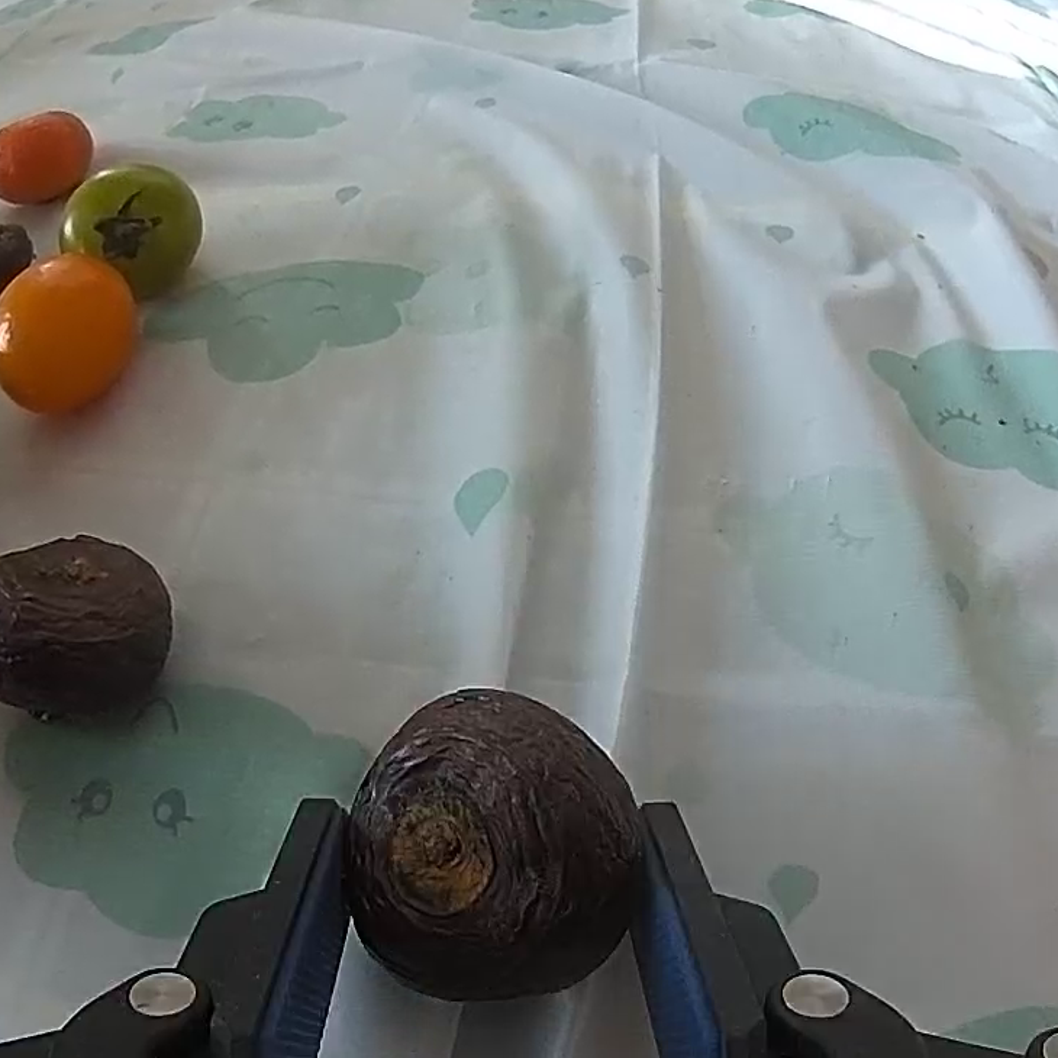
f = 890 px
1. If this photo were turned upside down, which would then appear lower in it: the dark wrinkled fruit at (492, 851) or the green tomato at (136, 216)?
the green tomato
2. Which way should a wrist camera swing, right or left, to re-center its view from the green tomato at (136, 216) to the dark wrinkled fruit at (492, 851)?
right
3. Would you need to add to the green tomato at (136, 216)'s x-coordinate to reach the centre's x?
yes
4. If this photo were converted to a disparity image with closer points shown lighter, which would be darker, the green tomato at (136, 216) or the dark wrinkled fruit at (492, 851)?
the green tomato
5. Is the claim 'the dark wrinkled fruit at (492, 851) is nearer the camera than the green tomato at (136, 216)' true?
yes
